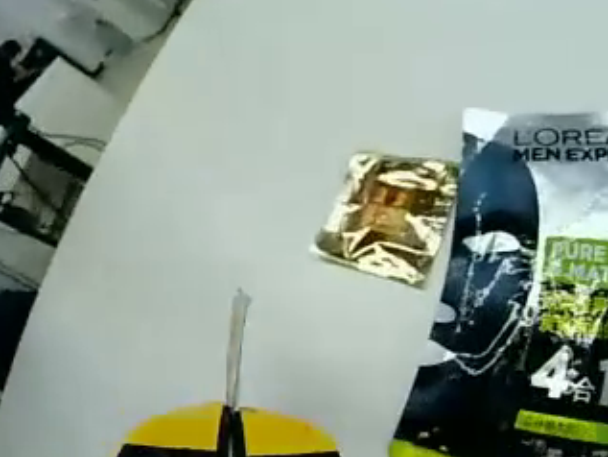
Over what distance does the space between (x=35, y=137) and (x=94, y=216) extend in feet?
1.159

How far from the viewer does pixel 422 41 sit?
0.774ft

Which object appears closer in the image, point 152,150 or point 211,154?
point 211,154

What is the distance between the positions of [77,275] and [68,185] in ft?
7.136

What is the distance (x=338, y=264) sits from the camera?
0.663 ft

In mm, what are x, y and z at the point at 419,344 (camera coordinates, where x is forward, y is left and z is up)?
(161, -49, -48)

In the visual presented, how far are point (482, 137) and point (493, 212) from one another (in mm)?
41

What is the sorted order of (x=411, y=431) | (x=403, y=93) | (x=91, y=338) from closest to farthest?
(x=411, y=431)
(x=403, y=93)
(x=91, y=338)

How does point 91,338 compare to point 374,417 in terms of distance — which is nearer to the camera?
point 374,417

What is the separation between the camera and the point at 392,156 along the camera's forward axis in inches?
8.37

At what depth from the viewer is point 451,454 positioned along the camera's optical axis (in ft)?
0.419

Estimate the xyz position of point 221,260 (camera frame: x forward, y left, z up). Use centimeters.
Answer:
(25.3, 5.2, -2.0)

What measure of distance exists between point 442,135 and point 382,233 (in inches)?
2.38

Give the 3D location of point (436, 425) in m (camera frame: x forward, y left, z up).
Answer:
(0.137, -0.053, -0.074)

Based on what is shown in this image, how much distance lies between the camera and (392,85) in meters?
0.235

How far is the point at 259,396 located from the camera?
19.0cm

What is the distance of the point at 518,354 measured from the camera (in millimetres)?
131

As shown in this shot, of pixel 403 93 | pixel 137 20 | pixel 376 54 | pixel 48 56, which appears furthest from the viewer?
pixel 48 56

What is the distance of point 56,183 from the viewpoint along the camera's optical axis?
6.883ft

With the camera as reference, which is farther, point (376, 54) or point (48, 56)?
point (48, 56)

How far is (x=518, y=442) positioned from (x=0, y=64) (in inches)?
166.40

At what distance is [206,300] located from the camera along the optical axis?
244 millimetres

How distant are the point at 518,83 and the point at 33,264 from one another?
5.812 feet
